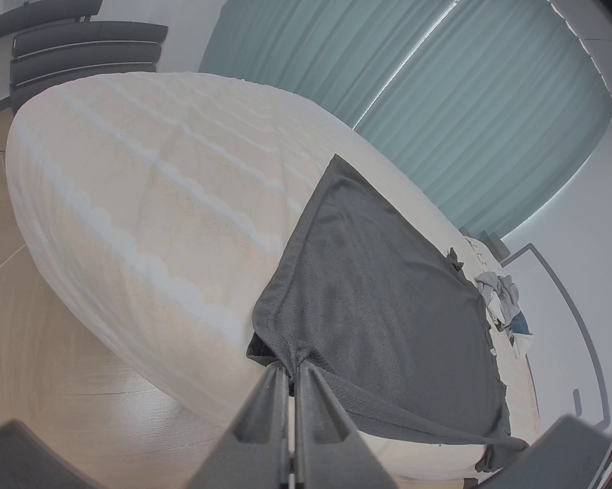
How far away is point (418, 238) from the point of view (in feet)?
1.296

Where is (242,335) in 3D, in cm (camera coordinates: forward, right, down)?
(11.5, -4.0, 5.7)

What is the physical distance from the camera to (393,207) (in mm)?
409

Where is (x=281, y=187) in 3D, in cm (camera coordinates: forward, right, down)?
(23.2, -2.8, -6.7)

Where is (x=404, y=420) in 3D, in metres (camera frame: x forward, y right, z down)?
(0.121, 0.086, 0.145)

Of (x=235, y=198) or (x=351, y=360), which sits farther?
(x=235, y=198)

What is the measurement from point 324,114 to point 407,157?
2.856ft

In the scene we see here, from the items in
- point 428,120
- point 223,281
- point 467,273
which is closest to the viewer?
point 223,281

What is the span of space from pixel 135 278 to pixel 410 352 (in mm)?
247

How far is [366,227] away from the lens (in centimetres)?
27.9

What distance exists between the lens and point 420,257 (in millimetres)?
334

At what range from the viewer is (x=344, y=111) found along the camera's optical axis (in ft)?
4.731

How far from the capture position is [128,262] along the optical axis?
101 mm

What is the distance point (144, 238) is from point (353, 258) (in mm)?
193

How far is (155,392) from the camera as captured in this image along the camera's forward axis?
30.0cm

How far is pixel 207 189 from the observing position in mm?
165

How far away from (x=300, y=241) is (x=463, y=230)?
80.70 inches

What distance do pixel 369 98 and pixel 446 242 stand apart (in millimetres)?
1282

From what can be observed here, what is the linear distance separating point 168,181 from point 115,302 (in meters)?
0.106

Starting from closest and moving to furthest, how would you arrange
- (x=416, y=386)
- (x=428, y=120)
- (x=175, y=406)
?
(x=416, y=386) → (x=175, y=406) → (x=428, y=120)

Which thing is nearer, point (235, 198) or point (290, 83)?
point (235, 198)

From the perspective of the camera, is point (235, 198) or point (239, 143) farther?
point (239, 143)

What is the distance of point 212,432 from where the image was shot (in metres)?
0.314
